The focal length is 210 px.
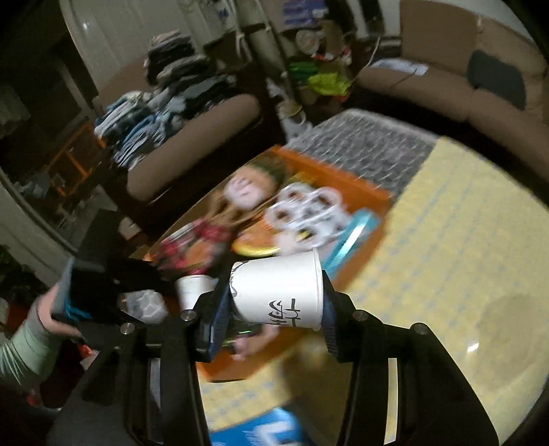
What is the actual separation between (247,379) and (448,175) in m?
0.525

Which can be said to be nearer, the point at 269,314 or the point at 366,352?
the point at 366,352

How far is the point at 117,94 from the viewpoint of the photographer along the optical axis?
2.878 ft

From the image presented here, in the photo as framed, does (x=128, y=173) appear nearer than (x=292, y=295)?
No

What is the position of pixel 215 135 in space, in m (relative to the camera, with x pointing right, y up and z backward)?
(-0.250, 0.375, -0.848)

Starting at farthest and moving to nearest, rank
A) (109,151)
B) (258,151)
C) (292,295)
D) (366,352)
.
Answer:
(258,151) → (109,151) → (292,295) → (366,352)

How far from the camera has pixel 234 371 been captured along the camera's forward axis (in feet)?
0.644

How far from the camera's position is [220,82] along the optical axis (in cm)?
85.6

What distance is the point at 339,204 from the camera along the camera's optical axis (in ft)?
1.042

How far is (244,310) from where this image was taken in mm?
111

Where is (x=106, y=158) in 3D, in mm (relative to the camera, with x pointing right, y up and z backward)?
(-713, 270, -675)

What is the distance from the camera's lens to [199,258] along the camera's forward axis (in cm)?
28.8

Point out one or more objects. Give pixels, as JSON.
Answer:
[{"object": "yellow-checked table", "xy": [463, 257]}]

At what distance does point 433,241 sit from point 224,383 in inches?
15.40

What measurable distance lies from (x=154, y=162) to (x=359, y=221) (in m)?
0.841

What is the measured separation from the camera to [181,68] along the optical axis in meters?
0.781

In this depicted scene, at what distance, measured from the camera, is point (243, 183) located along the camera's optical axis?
13.05 inches

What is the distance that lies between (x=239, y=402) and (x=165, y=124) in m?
1.051
